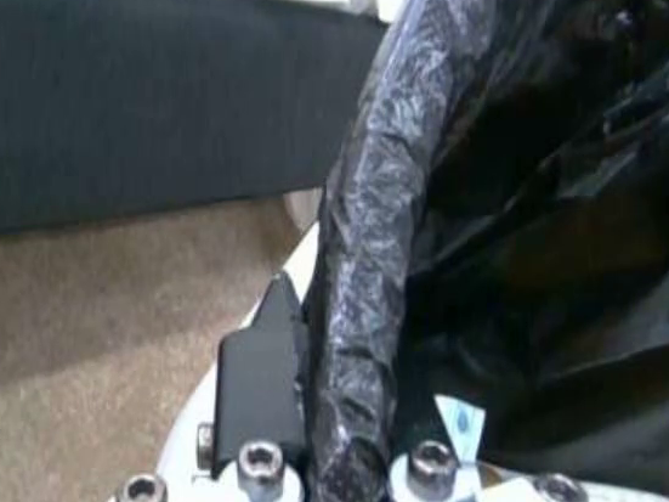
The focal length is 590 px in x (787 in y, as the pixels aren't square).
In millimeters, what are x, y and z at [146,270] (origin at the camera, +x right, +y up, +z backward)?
(-224, -17, -684)

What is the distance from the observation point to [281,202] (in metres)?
0.895

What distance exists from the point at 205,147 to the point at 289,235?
436 mm

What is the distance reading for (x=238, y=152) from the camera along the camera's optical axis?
1.552ft

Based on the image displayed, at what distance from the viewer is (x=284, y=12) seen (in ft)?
1.385

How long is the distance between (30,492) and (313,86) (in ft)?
1.170

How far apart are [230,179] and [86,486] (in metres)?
0.252

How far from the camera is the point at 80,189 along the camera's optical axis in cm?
38.4

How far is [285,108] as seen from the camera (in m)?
0.481

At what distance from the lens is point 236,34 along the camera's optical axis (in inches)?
15.87

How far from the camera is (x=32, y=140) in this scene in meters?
0.338

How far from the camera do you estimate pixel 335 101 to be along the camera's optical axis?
523 millimetres

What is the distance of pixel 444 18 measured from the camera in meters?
0.112

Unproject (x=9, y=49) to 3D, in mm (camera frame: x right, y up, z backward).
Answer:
(-173, 81, -302)

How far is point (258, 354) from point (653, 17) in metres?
0.141

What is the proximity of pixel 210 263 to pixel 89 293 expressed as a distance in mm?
172

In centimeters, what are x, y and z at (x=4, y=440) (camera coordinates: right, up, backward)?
(-29.5, -12.6, -48.8)

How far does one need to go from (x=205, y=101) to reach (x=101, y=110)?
0.080m
